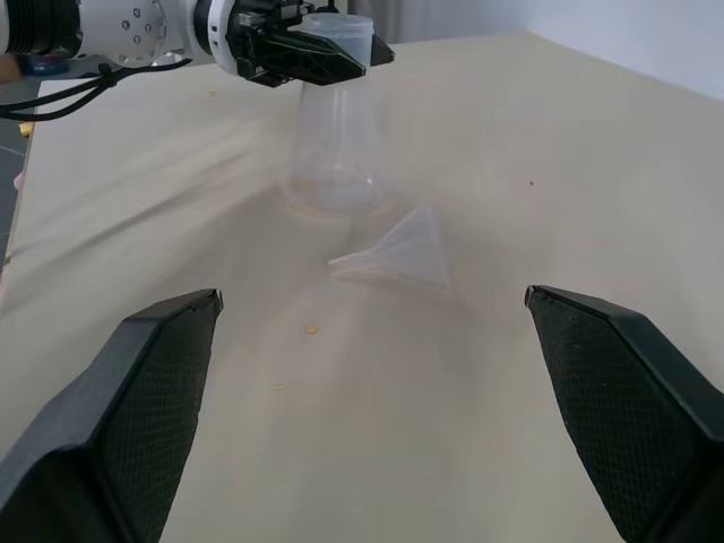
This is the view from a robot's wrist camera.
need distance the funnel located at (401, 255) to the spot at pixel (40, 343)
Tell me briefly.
Approximately 220 millimeters.
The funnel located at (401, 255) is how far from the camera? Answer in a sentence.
I'd say 301 millimeters.
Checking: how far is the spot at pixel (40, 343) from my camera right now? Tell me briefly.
Roughly 247 millimeters.
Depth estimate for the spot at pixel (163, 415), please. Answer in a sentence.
That's 69 millimeters.
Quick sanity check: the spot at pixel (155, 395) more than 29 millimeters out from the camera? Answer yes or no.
yes
